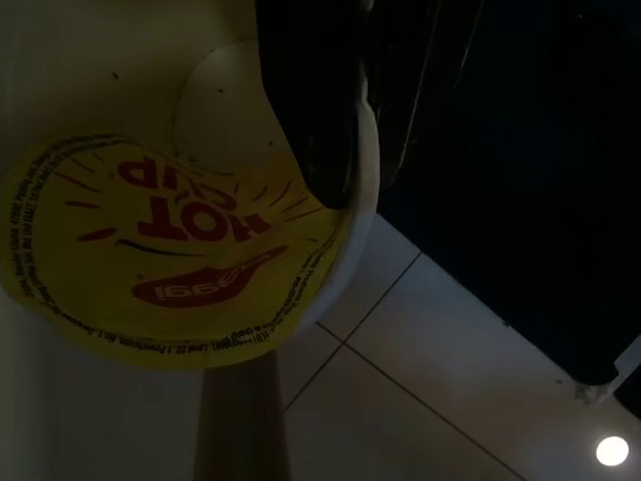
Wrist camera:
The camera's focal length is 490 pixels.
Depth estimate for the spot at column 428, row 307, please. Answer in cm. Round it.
74
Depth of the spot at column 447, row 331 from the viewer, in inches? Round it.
29
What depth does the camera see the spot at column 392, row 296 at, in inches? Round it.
29
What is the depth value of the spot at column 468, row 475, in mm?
794
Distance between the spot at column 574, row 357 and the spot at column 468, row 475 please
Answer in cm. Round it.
25
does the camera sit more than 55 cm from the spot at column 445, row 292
Yes
